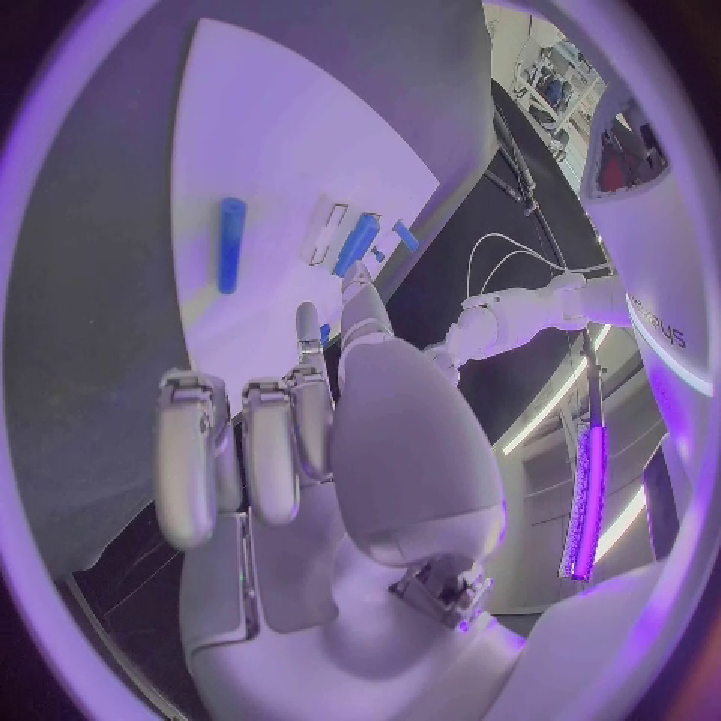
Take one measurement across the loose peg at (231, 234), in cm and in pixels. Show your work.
Real size: about 4.8 cm
Edge pixels: (228, 294), (233, 199)
Size in pixels = sqrt((233 - 228)^2 + (294 - 199)^2) = 95 px
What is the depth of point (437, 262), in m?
0.688
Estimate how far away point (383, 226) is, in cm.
24.9
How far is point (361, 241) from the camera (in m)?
0.183
